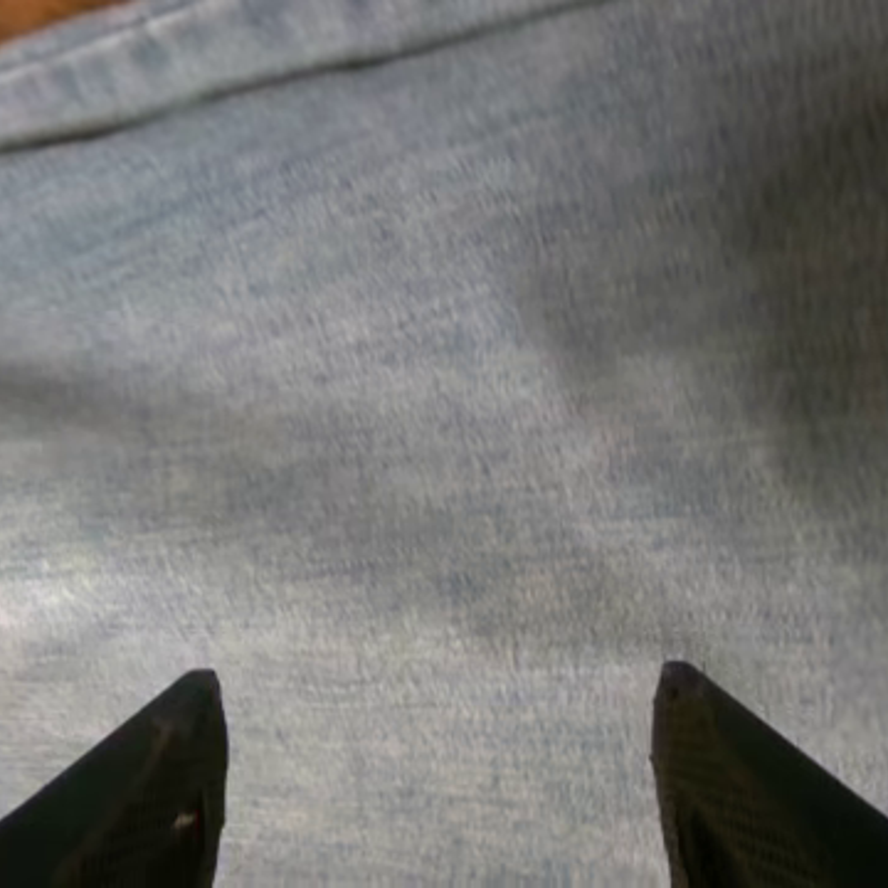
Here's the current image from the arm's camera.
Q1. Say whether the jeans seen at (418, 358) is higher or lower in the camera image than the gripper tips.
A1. Higher

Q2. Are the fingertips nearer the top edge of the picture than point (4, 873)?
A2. Yes

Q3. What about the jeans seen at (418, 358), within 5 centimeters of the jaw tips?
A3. No

